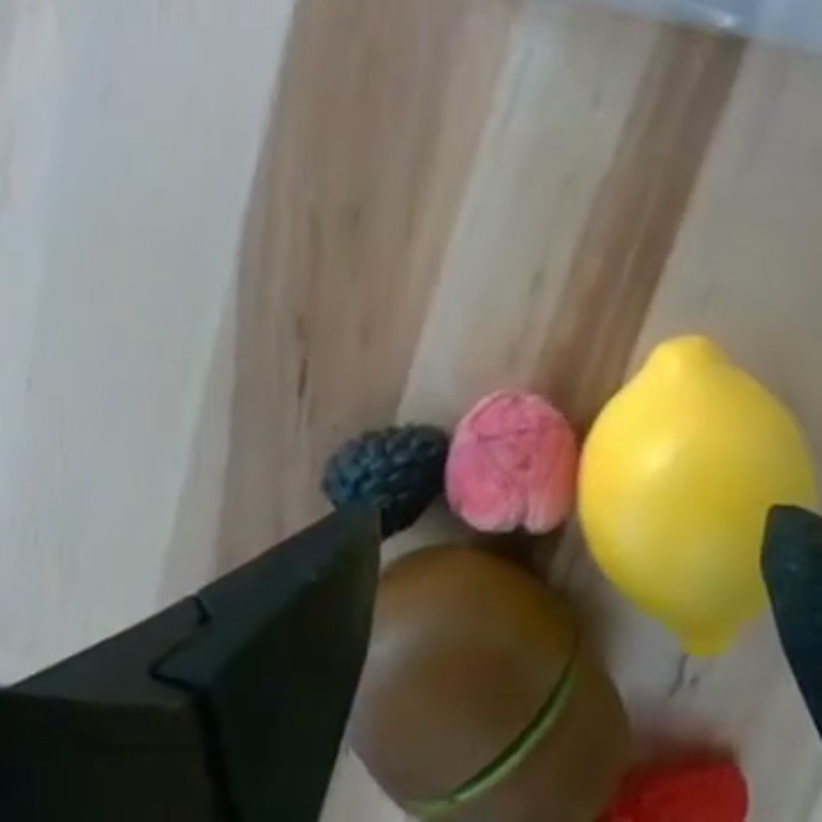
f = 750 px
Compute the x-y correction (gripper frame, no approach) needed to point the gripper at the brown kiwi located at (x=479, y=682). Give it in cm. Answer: Left: 1.8 cm, then down: 3.8 cm
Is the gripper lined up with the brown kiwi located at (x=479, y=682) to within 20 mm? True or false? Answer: False
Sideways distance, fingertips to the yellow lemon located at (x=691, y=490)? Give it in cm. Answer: Right: 1.9 cm
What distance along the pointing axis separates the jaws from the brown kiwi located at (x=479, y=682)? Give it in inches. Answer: 0.6 in
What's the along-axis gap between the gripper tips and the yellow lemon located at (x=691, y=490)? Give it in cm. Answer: 2.1 cm
